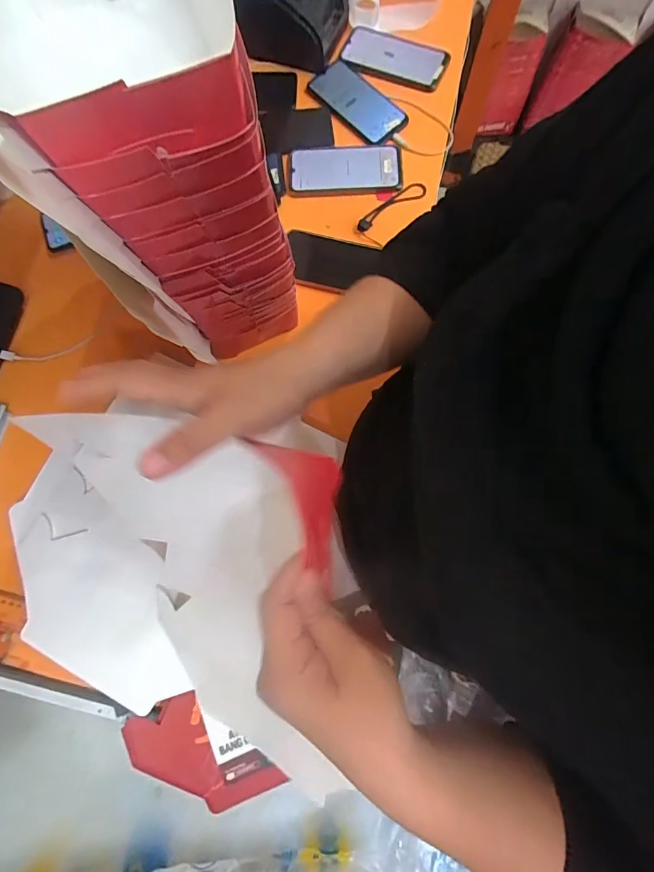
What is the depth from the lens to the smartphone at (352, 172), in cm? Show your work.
Edges: (288, 172), (401, 168)
Physical size parallel to the image plane ≈ 17.2 cm
Size in pixels = √((401 − 288)² + (172 − 168)²) = 113 px
Focal length ≈ 410 px
Depth = focal length × physical size / size in pixels = 410 × 17.2 / 113 = 62.4 cm
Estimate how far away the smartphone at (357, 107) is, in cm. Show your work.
Edges: (318, 74), (392, 136)
Physical size parallel to the image plane ≈ 15.4 cm
Size in pixels = √((392 − 318)² + (136 − 74)²) = 97 px
Depth = focal length × physical size / size in pixels = 410 × 15.4 / 97 = 65.1 cm
